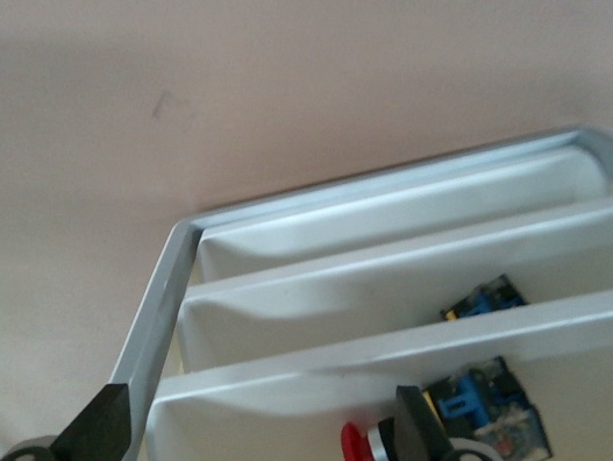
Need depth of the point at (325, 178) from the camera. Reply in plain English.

The point at (325, 178) lies at roughly 31.2cm from the camera.

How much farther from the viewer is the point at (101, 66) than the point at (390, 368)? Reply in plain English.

Along the depth axis, the point at (101, 66) lies beyond the point at (390, 368) by 8.9cm.

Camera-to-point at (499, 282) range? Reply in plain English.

The point at (499, 282) is at a depth of 24.9cm.

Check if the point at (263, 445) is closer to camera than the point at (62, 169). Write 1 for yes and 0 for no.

1

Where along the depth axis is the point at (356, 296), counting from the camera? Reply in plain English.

The range from the camera to the point at (356, 296) is 25.0cm.

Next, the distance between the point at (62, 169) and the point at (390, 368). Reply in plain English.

The actual distance between the point at (62, 169) and the point at (390, 368) is close to 25.5cm.

